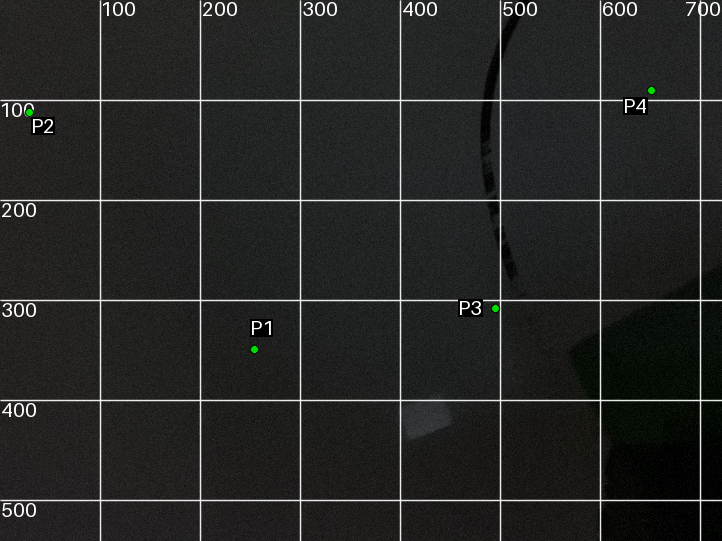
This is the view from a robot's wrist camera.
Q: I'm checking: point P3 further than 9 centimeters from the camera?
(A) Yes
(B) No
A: (A) Yes
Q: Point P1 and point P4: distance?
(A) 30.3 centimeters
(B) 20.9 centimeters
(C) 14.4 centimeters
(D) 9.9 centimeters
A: (D) 9.9 centimeters
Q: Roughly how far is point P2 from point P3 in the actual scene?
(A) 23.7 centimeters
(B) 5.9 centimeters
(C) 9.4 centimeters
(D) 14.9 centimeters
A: (C) 9.4 centimeters
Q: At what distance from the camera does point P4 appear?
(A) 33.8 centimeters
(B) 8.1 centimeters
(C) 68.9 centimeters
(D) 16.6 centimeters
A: (D) 16.6 centimeters
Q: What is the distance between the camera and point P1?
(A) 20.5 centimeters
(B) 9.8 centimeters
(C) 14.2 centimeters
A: (C) 14.2 centimeters
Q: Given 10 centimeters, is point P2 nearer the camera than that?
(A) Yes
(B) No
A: (B) No
